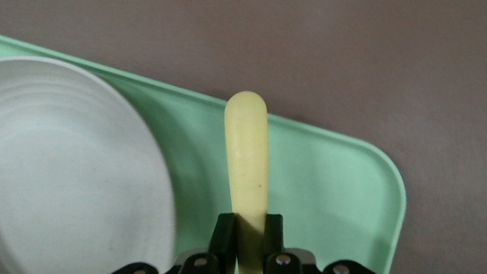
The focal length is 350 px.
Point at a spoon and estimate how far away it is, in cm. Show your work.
Pixel: (246, 110)
Edge pixels: (231, 206), (266, 205)
Size in the image = √((266 − 231)² + (206 − 205)²) = 35 px
Real size ≈ 1.6 cm
Depth = focal length × real size / size in the image = 350 × 1.6 / 35 = 16.0 cm
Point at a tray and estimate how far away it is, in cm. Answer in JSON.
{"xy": [336, 188], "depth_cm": 20.6}
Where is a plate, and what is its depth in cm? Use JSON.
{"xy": [81, 206], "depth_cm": 21.3}
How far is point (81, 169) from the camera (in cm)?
21.6
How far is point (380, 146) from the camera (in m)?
0.211
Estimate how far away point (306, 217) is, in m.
0.206
